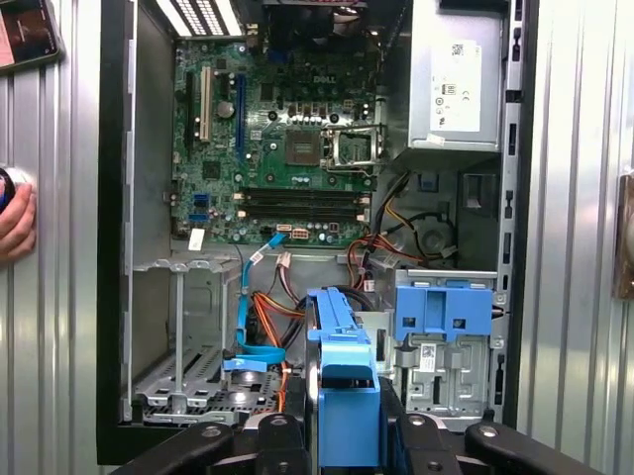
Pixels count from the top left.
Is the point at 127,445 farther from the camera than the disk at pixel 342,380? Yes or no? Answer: Yes.
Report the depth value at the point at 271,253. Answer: The z-distance from the camera to the point at 271,253 is 48.9 cm.
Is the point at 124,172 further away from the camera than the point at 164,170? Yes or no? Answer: No.
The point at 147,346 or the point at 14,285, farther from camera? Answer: As for the point at 147,346 and the point at 14,285, the farther away is the point at 14,285.
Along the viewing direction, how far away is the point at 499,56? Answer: The camera is separated from the point at 499,56 by 33.4 cm.
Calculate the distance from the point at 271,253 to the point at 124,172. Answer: The distance separating the point at 271,253 and the point at 124,172 is roughly 20.8 cm.
